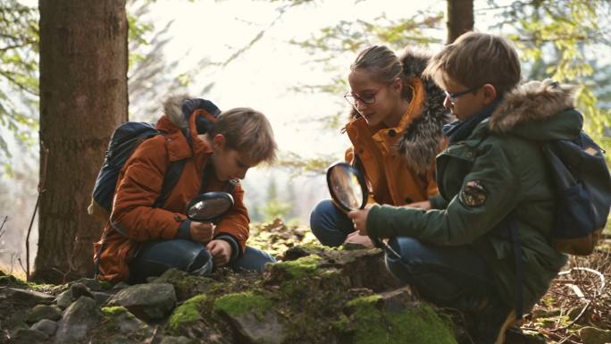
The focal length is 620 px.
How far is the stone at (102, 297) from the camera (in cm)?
327.3
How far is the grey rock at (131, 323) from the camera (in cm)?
293.9
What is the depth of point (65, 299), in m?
3.186
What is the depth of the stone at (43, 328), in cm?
291.2
